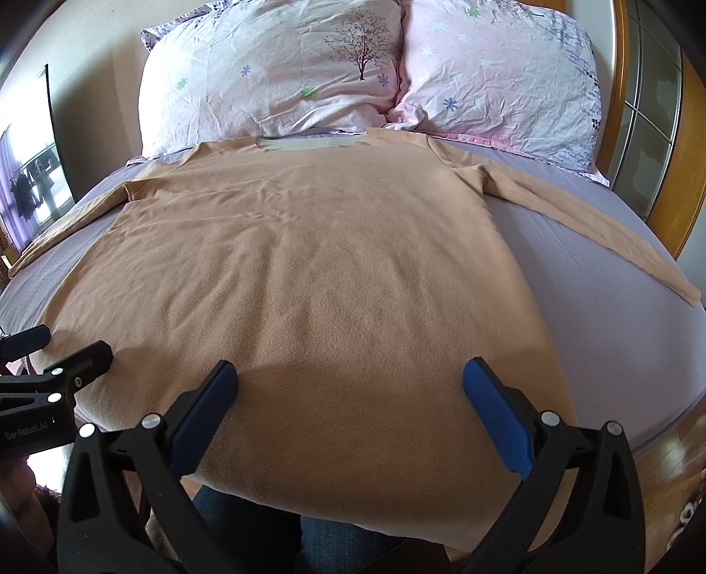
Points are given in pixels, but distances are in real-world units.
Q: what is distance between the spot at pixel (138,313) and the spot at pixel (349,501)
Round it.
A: I'd say 15 cm.
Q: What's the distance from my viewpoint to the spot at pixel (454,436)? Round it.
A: It's 9 cm away.
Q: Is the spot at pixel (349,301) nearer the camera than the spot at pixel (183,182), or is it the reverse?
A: Closer: the spot at pixel (349,301)
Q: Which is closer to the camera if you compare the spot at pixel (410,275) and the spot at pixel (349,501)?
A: The spot at pixel (349,501), it seems.
